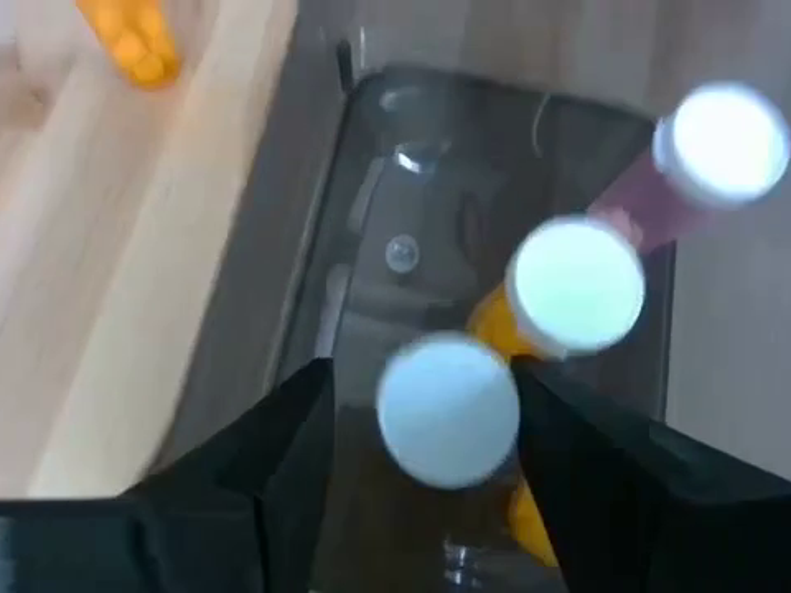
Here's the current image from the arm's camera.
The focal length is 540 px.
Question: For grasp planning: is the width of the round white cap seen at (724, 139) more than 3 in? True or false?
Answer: false

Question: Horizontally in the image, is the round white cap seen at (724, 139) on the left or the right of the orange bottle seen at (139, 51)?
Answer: right

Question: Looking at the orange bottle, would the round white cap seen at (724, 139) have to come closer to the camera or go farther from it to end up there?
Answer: farther

